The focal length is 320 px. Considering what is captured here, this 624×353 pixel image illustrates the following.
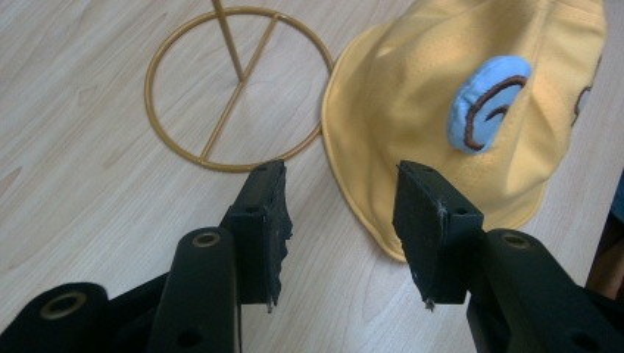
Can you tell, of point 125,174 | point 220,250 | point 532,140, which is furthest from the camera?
point 125,174

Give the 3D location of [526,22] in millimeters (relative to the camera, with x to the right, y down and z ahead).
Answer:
(100, -72, 148)

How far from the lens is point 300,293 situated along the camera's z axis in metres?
0.22

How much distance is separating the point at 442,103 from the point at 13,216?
303 mm

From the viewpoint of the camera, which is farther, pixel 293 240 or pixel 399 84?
pixel 293 240

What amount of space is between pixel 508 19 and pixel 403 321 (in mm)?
190

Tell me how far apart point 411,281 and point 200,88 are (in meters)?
0.23

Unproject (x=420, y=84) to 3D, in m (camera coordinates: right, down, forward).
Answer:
(0.061, -0.052, 0.180)

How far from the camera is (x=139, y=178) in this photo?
9.58 inches

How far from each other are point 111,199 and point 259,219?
21.2 cm

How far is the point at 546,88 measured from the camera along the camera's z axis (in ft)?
0.57

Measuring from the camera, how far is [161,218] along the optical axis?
23.4 centimetres

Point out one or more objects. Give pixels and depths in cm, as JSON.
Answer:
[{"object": "yellow hat", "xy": [456, 111], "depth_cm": 13.3}]

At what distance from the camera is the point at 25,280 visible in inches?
8.62

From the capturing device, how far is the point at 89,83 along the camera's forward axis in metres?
0.27

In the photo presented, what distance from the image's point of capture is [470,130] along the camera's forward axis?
0.14 m

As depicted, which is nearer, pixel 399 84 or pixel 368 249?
pixel 399 84

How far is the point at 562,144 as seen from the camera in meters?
0.18
